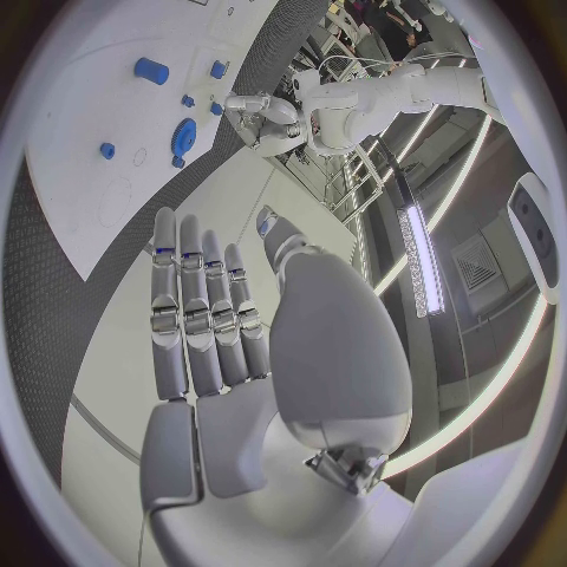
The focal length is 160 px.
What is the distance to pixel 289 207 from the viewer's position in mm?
1278

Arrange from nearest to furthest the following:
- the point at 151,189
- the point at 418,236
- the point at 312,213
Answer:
the point at 151,189
the point at 418,236
the point at 312,213

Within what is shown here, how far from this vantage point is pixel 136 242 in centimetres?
25.1

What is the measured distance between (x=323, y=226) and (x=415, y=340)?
1.491 meters

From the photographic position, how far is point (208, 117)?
0.817ft

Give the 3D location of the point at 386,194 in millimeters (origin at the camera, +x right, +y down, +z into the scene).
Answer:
(2035, -1326, 2382)

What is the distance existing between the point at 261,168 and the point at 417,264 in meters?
1.258

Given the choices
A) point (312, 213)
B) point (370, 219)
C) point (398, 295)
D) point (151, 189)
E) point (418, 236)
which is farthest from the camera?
point (370, 219)

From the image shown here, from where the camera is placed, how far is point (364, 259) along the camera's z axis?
6.745 feet

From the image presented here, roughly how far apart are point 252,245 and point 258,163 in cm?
57.6

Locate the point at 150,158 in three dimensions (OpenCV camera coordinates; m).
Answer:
(-0.200, -0.156, 0.172)

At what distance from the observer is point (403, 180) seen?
0.497m

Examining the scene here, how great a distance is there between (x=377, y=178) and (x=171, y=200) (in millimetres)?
1403

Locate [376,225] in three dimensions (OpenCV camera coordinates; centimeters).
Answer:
(171.6, -80.9, 239.6)

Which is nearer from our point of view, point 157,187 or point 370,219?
point 157,187

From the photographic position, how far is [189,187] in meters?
0.378

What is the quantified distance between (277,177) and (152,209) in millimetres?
1205

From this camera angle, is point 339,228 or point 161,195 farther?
point 339,228

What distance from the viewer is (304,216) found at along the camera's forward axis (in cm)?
126.6

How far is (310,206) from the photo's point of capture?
4.133 ft

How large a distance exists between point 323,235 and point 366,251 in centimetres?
123.2

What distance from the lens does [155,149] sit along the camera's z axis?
0.171 m
